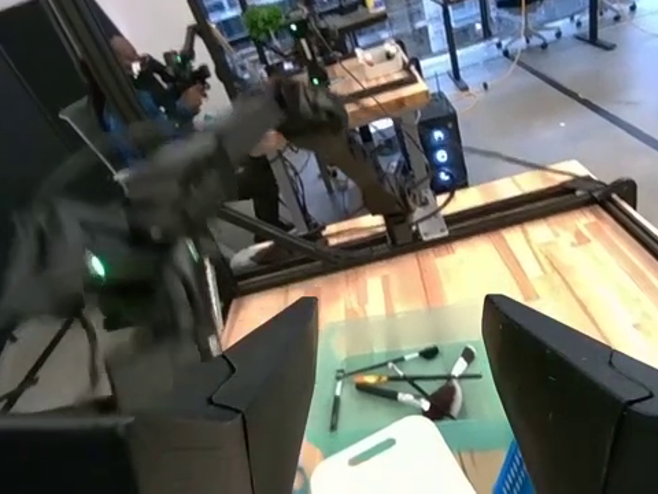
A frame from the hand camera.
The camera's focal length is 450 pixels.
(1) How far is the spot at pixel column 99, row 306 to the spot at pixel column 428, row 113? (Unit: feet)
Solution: 8.0
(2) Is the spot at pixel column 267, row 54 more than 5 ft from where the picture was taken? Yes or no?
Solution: Yes.
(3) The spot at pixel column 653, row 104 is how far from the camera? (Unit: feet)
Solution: 9.2
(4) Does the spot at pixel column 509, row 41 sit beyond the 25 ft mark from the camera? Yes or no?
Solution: No.
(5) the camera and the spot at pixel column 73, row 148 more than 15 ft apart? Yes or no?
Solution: No.
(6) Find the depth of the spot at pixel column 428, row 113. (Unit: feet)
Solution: 8.2
